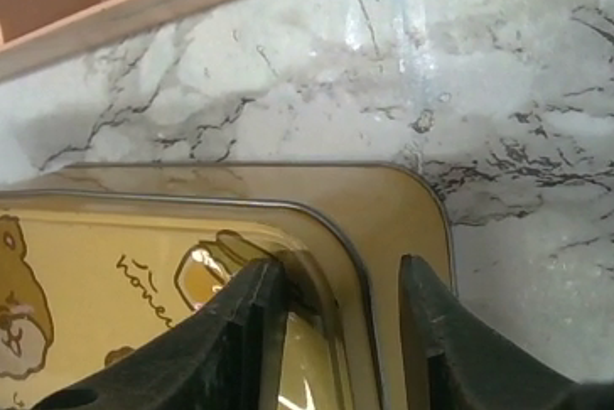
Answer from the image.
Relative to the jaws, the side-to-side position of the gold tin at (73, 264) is 76 millimetres left.
